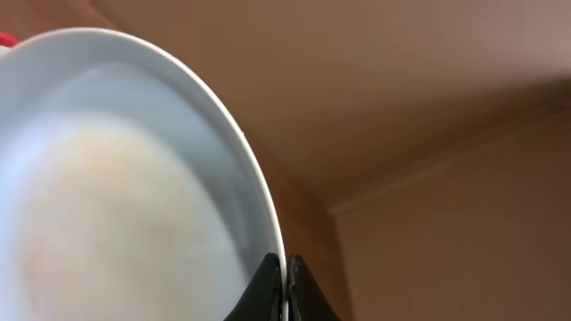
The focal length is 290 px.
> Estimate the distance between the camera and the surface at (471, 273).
Estimated at 63.1 centimeters.
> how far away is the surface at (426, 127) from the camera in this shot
Roughly 71.5 centimeters.
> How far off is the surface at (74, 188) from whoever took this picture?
11.6 centimeters.
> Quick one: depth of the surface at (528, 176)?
Looks like 66.3 centimeters.
